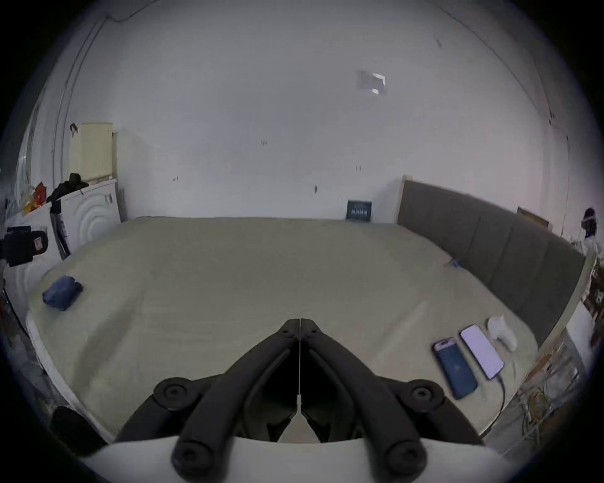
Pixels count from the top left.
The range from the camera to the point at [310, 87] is 84.0 centimeters.
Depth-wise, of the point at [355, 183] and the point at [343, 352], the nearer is the point at [343, 352].
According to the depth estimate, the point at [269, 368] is 6.1 centimeters from the camera.
